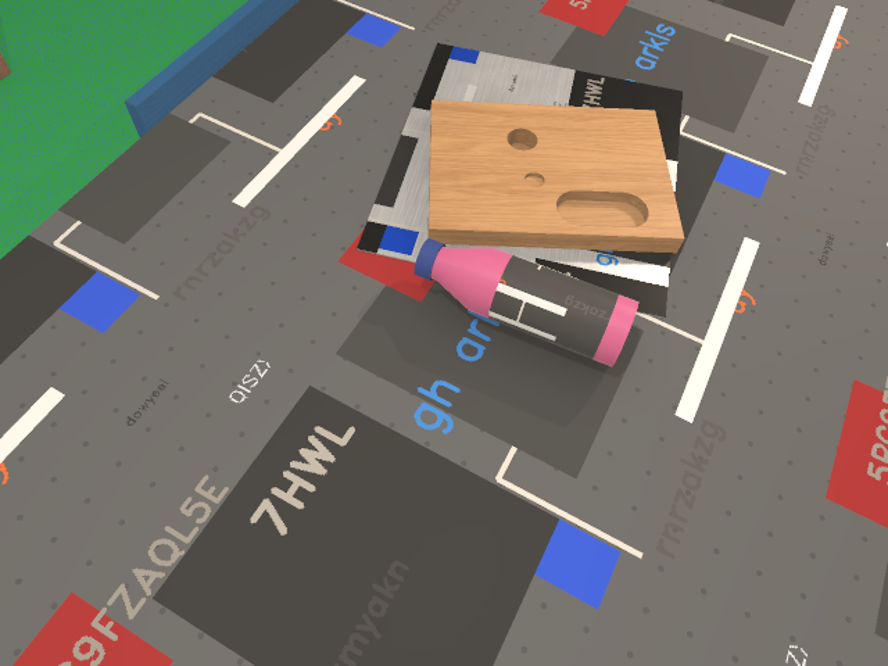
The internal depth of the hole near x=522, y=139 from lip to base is 0.018 m.
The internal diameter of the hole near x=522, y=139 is 0.027 m.
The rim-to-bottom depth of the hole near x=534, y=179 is 0.004 m.
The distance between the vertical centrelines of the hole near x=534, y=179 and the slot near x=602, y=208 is 0.062 m.
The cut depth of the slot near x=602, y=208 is 0.012 m.
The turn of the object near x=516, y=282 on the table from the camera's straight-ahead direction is 71 deg.
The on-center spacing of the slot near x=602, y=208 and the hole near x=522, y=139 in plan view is 0.100 m.
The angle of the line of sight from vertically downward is 32 deg.
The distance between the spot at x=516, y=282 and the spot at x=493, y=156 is 0.159 m.
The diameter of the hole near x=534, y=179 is 0.017 m.
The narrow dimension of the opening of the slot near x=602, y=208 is 0.039 m.
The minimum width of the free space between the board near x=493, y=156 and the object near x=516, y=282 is 0.020 m.
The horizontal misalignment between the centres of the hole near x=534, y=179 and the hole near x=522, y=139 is 0.049 m.
